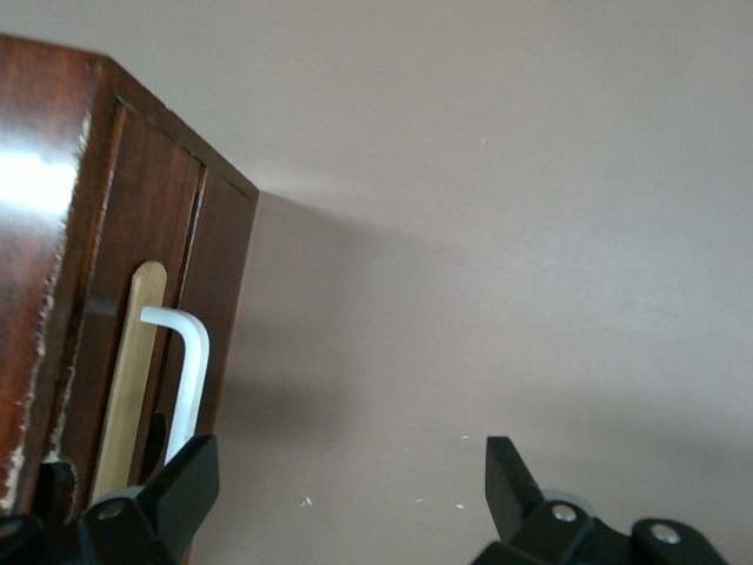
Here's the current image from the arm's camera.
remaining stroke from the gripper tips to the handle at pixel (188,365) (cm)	4.7
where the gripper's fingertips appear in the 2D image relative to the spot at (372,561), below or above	above
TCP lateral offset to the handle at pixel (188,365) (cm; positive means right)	-7.8
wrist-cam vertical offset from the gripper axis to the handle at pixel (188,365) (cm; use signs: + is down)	-2.2
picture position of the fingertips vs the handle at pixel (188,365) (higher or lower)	lower
